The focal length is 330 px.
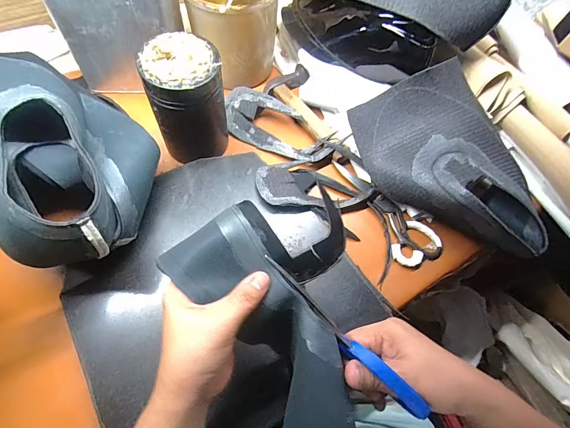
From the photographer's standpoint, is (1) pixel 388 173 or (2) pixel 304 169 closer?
(1) pixel 388 173

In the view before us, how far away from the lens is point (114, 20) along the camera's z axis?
418 mm

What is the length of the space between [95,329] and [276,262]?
22.7 centimetres

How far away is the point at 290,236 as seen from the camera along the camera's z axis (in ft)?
1.38

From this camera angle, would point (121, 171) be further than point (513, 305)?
No

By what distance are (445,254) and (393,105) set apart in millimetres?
212

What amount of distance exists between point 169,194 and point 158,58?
164 mm

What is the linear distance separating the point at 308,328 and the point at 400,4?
16.02 inches

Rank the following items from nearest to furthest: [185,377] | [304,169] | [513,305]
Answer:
[185,377]
[304,169]
[513,305]

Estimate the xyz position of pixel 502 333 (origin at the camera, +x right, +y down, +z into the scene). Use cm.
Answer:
(43.5, 24.0, 66.5)

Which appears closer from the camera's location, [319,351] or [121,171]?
[319,351]

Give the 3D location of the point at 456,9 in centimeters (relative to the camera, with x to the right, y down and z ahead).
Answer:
(20.9, -25.1, 40.0)

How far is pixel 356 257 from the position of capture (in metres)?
0.44

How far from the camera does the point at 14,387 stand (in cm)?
35.1

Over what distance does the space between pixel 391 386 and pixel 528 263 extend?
2.224ft

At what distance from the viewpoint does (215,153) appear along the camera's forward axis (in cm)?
46.7

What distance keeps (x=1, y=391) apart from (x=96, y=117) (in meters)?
0.32

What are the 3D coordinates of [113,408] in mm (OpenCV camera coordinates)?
(-171, 194, 324)

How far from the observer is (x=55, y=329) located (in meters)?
0.40

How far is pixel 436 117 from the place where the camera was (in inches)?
17.37

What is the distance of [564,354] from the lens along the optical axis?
70.6 centimetres

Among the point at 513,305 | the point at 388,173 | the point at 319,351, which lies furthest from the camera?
the point at 513,305

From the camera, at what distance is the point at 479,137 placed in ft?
1.43
